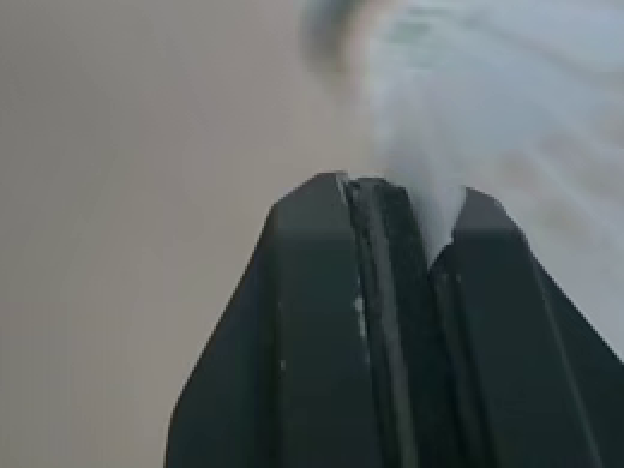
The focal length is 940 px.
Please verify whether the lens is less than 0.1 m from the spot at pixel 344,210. Yes
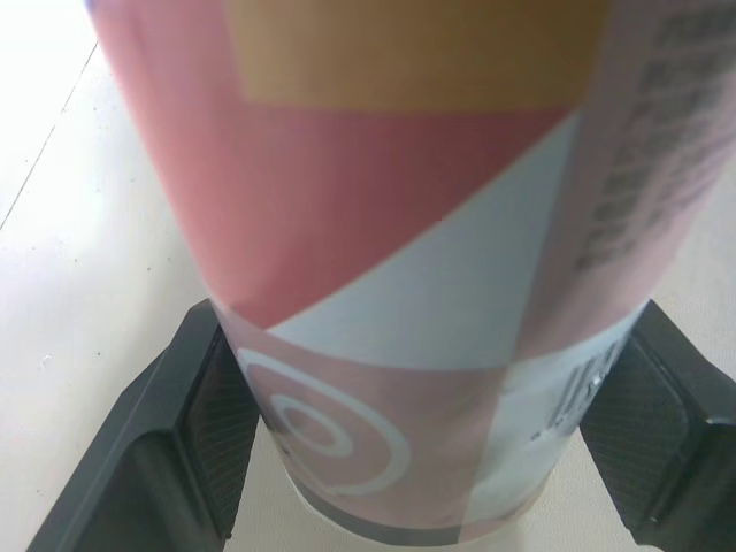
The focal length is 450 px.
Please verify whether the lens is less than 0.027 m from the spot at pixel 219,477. No
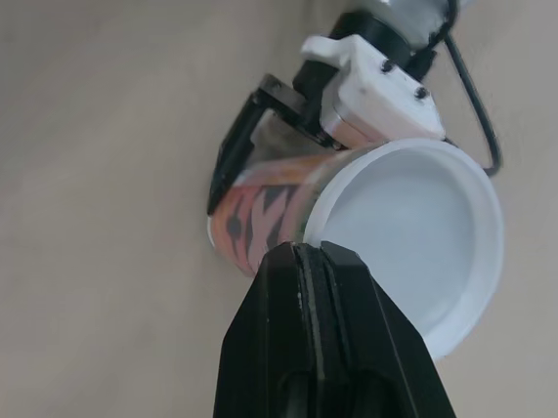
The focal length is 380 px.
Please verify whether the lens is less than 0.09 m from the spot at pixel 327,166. No
